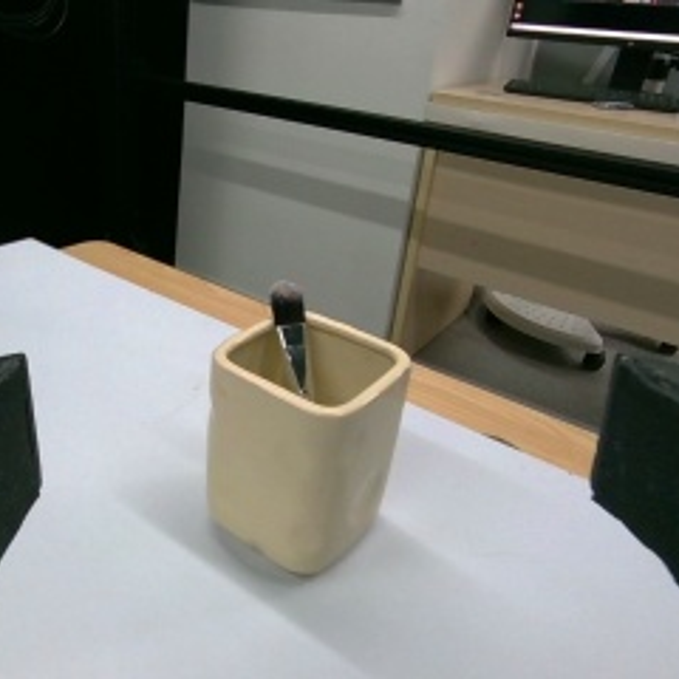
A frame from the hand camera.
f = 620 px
**Question:** Q: distance between the cup seen at (306, 437) and the brush seen at (292, 340), in inches?
**Answer:** 3.0

**Question:** Who is nearer to the camera, the cup seen at (306, 437) or the wooden desk seen at (654, 213)?
**Answer:** cup

**Question:** Hey, how wide's the cup seen at (306, 437), in inches?
**Answer:** 3.6

